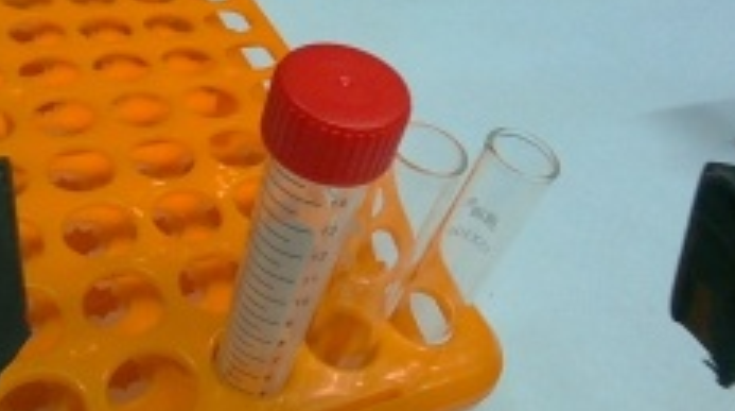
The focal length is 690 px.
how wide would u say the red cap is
Approximately 1.9 centimetres
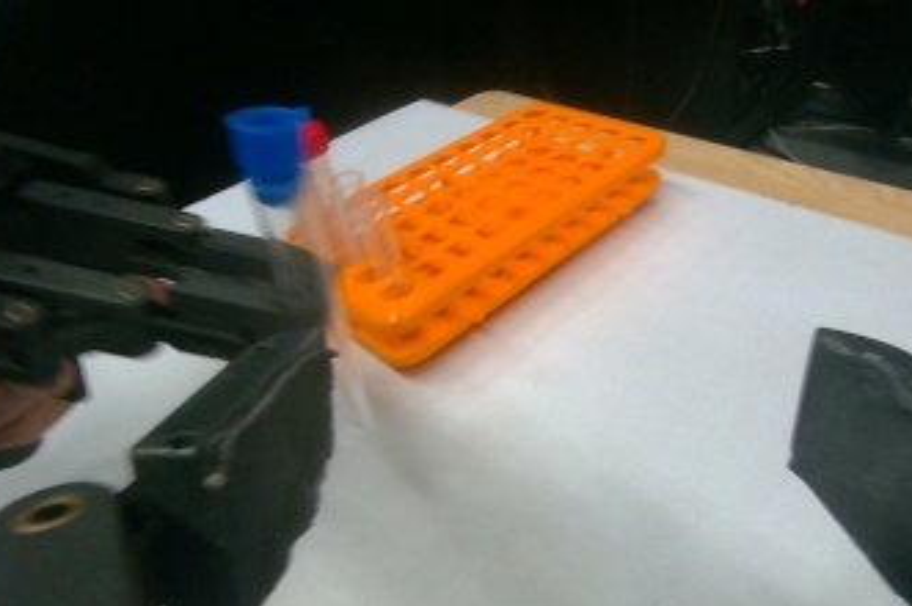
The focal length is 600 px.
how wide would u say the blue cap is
Approximately 1.5 centimetres
